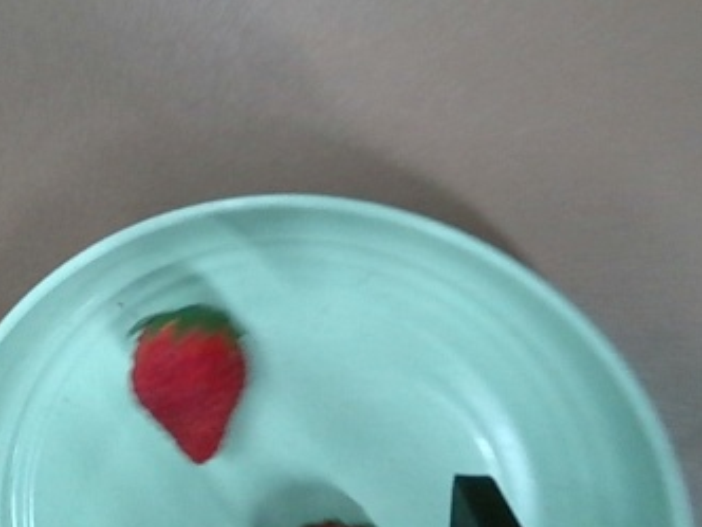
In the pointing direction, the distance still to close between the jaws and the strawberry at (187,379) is 2 in.
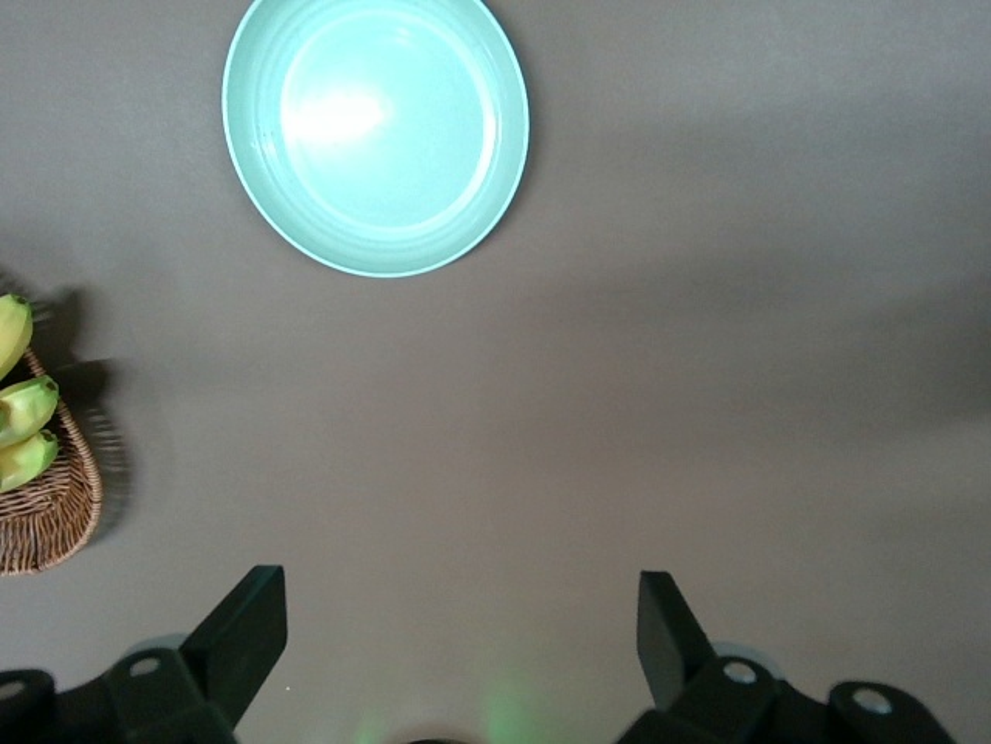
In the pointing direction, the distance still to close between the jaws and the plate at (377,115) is 10 in.
